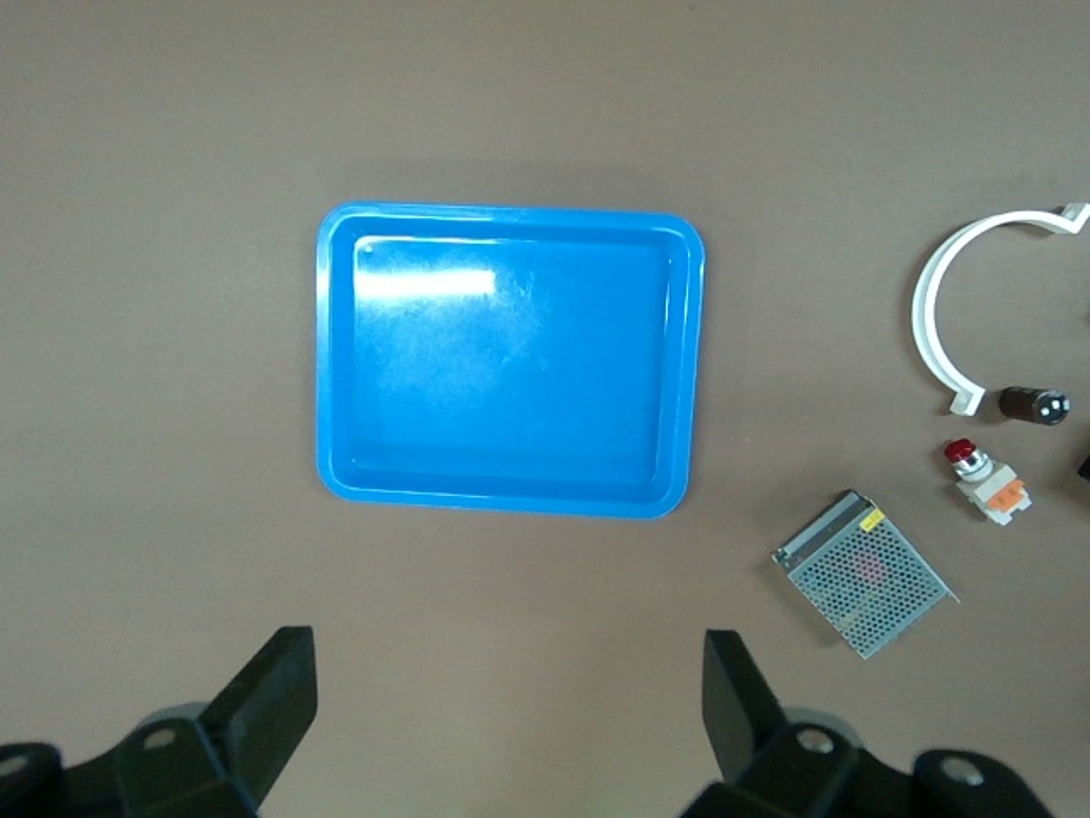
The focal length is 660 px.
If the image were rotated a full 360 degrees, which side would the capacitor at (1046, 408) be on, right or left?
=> Right
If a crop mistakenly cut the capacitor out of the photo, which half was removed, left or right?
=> Right
